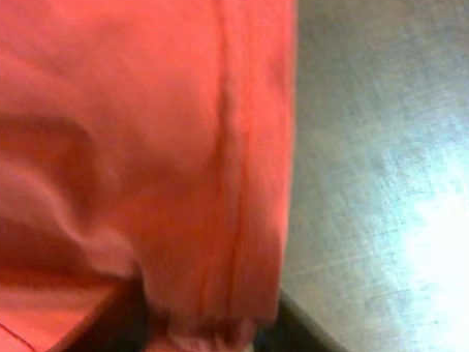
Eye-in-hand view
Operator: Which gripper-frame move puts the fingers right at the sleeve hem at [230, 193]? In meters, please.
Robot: Right: 0.009 m, then up: 0.032 m, then back: 0.000 m
